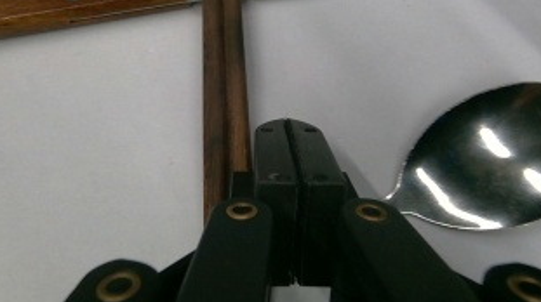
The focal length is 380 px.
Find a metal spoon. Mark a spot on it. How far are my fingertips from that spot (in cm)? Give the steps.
Where the fingertips would meet: at (276, 150), depth: about 11.2 cm
Metal spoon: at (512, 157), depth: about 9.5 cm
Forward = object depth - fingertip depth = 9.5 - 11.2 = -1.7 cm
Right of the fingertips: about 5.9 cm
Down from the fingertips: about 0.0 cm
Total distance = sqrt(forward^2 + right^2 + down^2) = sqrt((-1.7)^2 + 5.9^2 + 0.0^2) = 6.1 cm
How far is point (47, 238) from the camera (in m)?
0.11
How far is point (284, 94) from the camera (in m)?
0.12
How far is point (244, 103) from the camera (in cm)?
9.8
